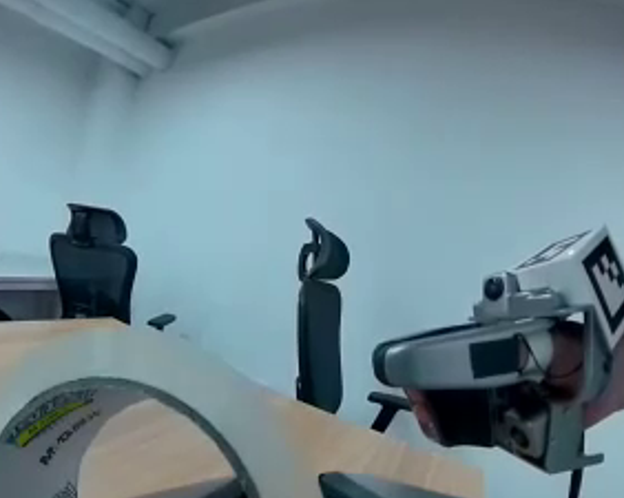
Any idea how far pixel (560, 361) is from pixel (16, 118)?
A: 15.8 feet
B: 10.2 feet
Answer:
B: 10.2 feet
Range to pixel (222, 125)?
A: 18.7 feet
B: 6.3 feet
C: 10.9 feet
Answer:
B: 6.3 feet
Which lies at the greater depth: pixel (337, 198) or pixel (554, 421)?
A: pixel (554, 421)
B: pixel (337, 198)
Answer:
B: pixel (337, 198)
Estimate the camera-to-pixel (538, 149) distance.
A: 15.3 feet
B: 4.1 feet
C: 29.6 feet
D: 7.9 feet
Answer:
B: 4.1 feet
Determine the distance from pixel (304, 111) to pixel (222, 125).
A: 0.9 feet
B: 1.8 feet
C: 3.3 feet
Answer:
B: 1.8 feet
